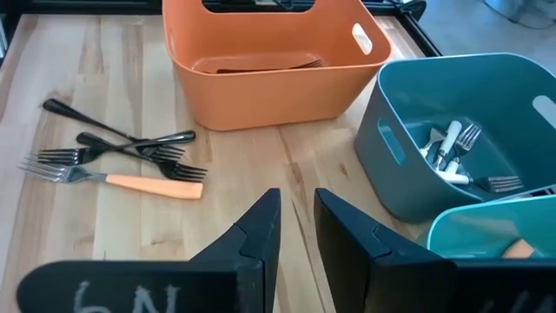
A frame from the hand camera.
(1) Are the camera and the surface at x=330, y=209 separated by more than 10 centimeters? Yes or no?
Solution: No
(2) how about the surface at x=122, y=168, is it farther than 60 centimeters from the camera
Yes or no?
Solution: No
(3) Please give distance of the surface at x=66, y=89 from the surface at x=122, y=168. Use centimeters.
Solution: 16.1
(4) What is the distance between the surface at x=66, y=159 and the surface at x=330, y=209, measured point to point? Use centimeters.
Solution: 36.7
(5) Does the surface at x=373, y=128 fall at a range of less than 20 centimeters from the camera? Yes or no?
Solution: No
